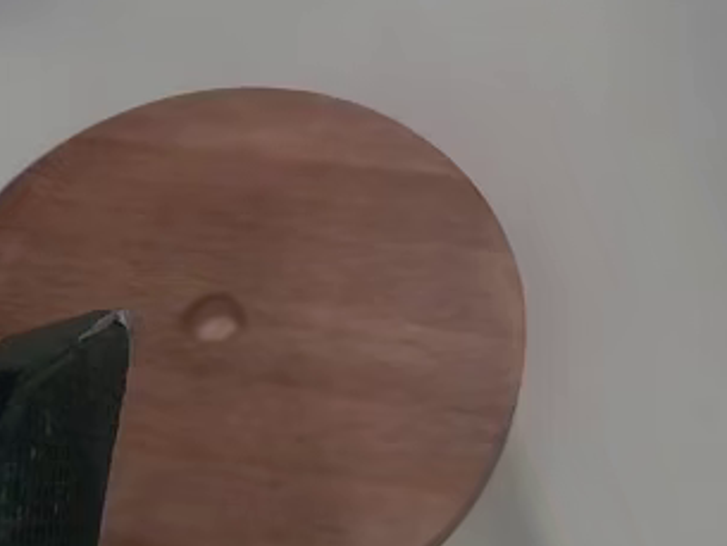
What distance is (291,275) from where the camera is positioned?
0.216m

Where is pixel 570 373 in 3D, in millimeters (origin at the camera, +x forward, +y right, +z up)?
(209, 46, -22)

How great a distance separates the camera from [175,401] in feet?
0.664

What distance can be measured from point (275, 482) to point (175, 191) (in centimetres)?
7.9

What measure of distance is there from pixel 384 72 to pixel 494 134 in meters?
0.037

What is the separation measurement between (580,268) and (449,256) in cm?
3.2

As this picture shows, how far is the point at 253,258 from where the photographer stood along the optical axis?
21.9 cm

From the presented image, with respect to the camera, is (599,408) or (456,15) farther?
(456,15)

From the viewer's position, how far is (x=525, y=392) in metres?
0.208

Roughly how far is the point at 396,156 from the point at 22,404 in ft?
0.545

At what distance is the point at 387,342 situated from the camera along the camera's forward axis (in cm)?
20.6

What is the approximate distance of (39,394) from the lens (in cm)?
7.8

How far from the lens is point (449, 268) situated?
21.4 centimetres

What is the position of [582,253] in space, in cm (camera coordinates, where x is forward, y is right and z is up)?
(22.5, 5.2, 0.5)

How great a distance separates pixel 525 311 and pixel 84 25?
15.9cm

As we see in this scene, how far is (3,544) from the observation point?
69 mm

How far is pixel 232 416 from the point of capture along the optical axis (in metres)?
0.200

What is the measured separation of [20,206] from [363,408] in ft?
0.332

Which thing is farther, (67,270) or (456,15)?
(456,15)

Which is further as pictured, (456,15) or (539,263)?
(456,15)

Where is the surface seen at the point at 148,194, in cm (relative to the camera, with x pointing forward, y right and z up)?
(23.1, -5.2, 1.9)
